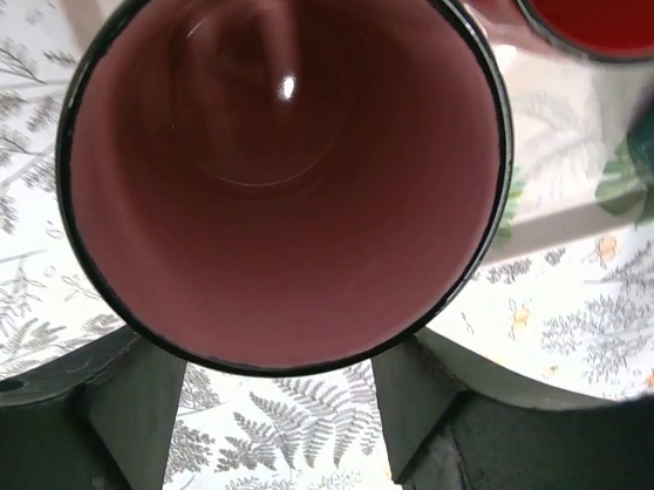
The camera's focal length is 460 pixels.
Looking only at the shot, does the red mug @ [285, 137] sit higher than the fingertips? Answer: yes
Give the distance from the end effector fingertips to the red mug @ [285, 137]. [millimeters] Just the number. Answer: 68
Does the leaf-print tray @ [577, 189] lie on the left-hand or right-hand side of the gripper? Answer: right
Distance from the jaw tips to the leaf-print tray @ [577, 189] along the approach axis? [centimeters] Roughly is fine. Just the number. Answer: 9
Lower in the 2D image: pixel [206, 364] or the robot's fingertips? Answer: pixel [206, 364]
